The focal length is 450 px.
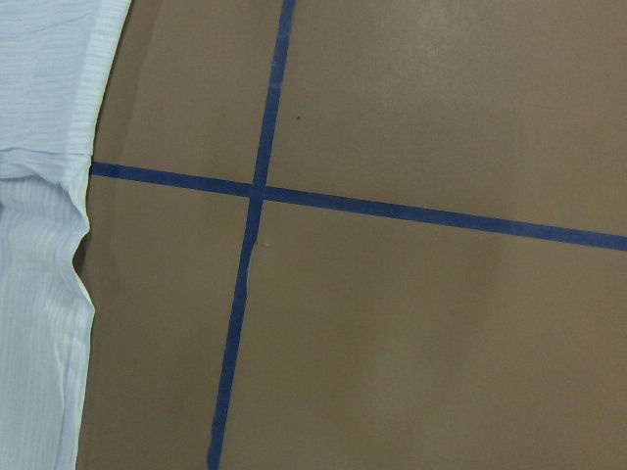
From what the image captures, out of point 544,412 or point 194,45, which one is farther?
point 194,45

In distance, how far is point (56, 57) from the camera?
0.332m

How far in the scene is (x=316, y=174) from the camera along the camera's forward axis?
32.3 centimetres

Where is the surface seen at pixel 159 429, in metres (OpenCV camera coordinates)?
(-0.110, 0.139, 0.321)

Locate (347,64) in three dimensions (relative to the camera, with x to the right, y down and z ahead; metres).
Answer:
(0.023, -0.122, 0.325)

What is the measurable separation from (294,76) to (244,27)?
2.07 inches

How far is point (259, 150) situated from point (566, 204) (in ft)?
0.713

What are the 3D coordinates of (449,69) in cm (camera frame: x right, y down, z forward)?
(9.5, -11.6, 32.0)

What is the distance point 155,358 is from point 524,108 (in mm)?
315

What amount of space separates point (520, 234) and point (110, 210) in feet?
0.959

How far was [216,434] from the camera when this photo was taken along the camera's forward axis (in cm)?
31.9

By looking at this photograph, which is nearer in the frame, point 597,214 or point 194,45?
point 597,214

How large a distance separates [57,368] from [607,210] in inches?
15.80

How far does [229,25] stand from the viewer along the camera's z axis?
0.332 m

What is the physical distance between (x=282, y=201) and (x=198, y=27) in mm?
143

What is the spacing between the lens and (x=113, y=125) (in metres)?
0.334

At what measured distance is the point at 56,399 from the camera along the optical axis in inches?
12.72

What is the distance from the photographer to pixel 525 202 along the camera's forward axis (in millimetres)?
313

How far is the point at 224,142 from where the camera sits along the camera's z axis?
328 millimetres

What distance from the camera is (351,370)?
315 mm
